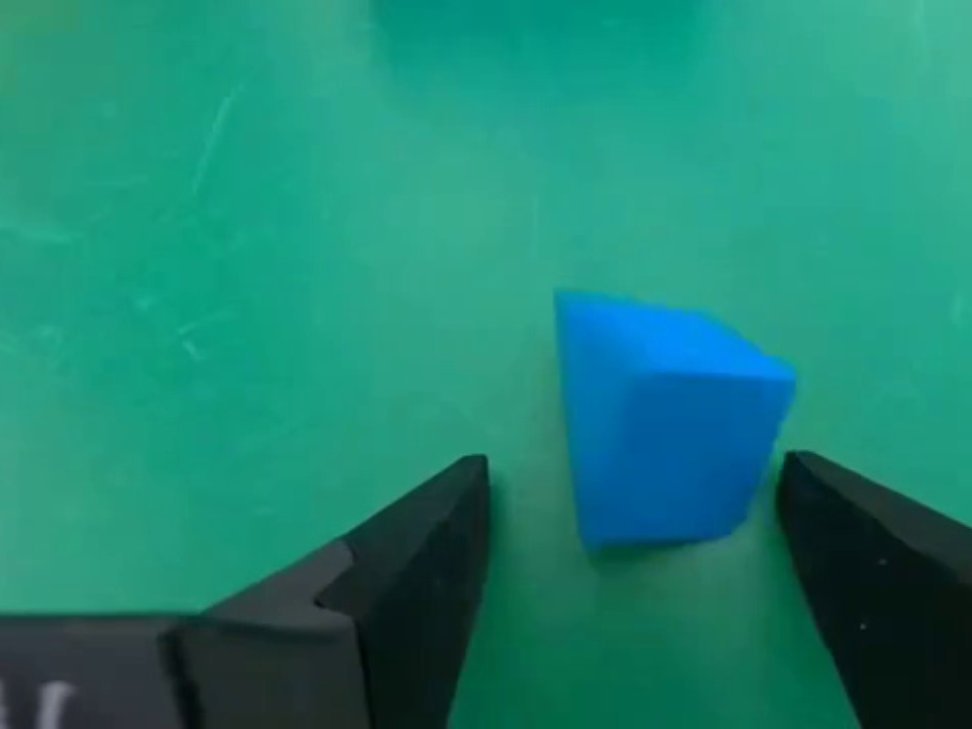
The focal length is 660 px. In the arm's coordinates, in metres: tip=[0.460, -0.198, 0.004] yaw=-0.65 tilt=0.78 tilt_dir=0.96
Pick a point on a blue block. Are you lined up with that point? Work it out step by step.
Blue block: pixel (669, 424)
Spot straight below the gripper: (634, 480)
Error right in the image ≈ 0.004 m
Error up in the image ≈ 0.004 m
Image right, in the arm's axes = (cos(yaw), sin(yaw)) = (cos(-0.65), sin(-0.65)) = (0.796, -0.605)
Image up, in the arm's axes = (-sin(yaw), cos(yaw)) = (0.605, 0.796)
Move = error right × image right + error up × image up = 0.004 × (0.796, -0.605) + 0.004 × (0.605, 0.796) = (0.006, 0.001) m
Goal = tip + move = (0.460, -0.198) + (0.006, 0.001) = (0.466, -0.197) m
Length of the move = √(0.006² + 0.001²) = 0.006 m
Lined up (within 0.02 m)? 0.006 < 0.02, so yes
